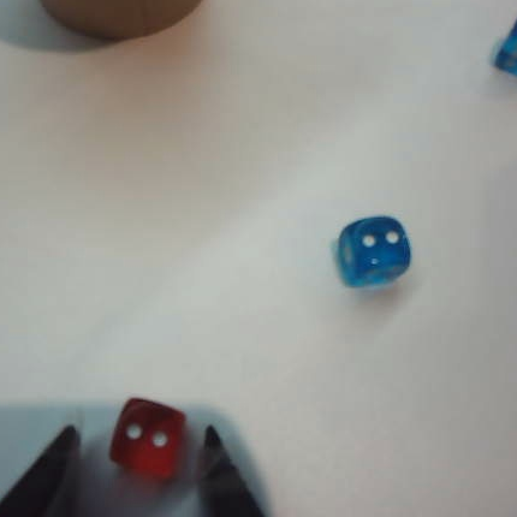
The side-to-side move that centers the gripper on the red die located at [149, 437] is 0.2 centimeters right.
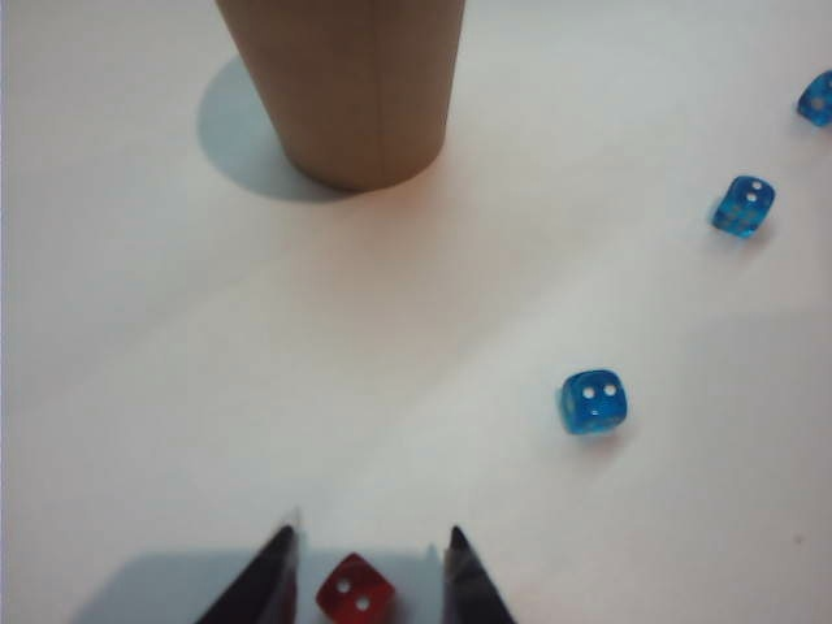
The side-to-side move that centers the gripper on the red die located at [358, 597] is 0.4 centimeters left.
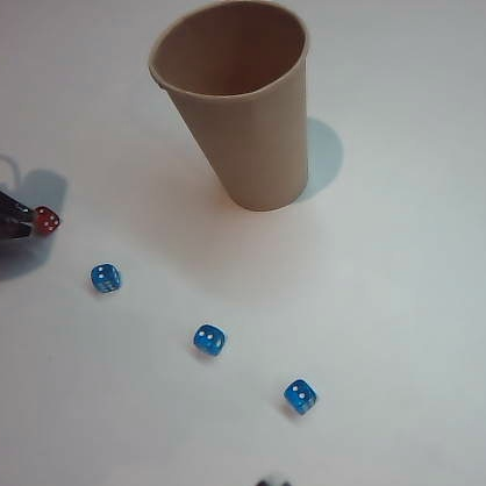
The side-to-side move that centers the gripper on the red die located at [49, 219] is 15.8 centimeters left.
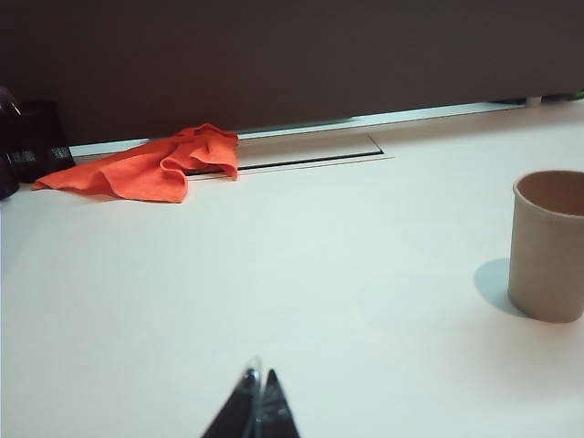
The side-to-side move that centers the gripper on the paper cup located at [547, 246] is 17.0 centimeters right.
